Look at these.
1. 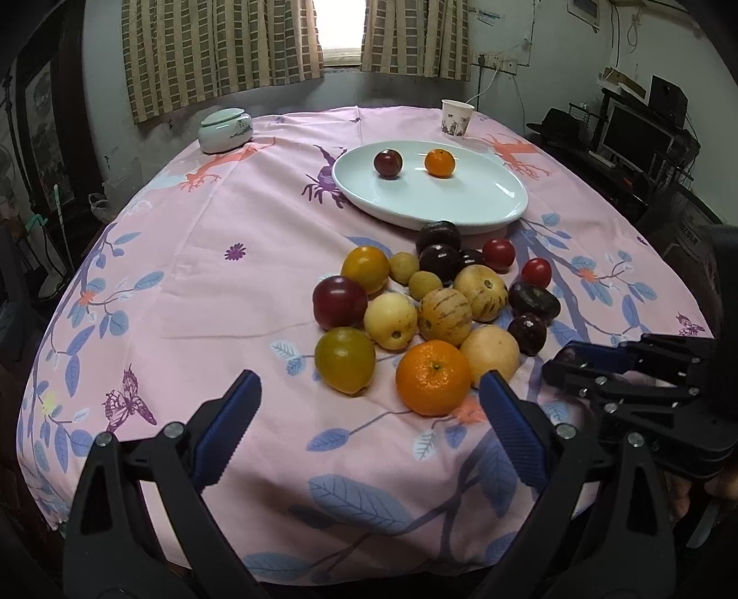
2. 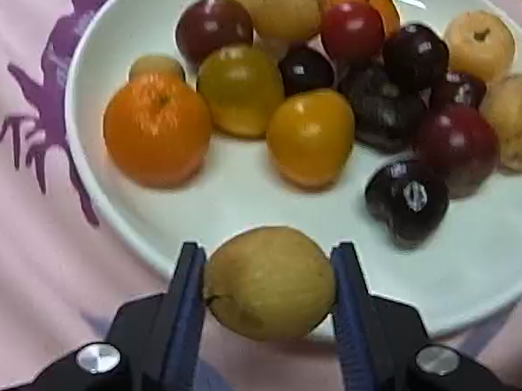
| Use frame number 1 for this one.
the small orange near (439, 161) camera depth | 36.4 centimeters |
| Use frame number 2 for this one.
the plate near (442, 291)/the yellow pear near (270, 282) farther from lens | the plate |
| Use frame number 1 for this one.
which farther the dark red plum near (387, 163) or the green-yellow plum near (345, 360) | the dark red plum |
